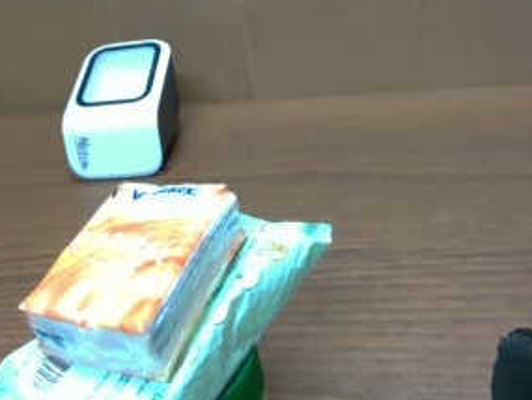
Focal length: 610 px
Prompt: Guess how far the packet seen at column 114, row 303 is from the lens. [meters] Just the number.
Response: 0.192

Prompt: Can the hand, opened 0.02 meters, get around the packet seen at column 114, row 303?
Response: no

